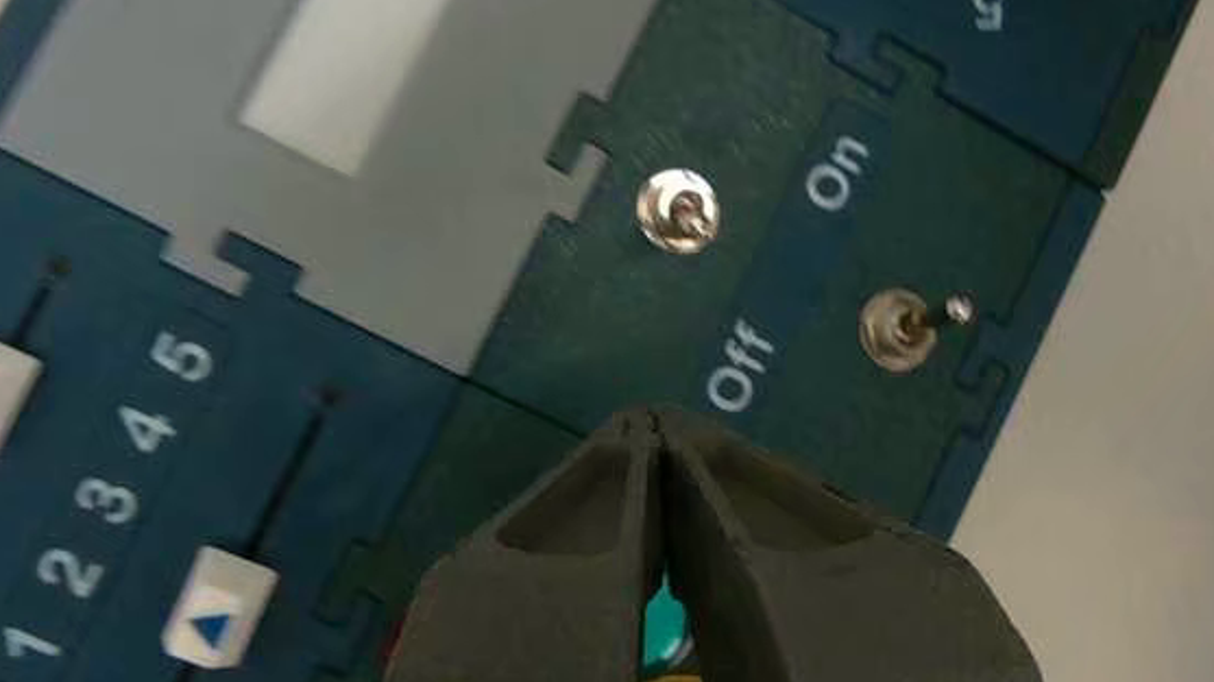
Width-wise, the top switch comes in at 1.7 cm.
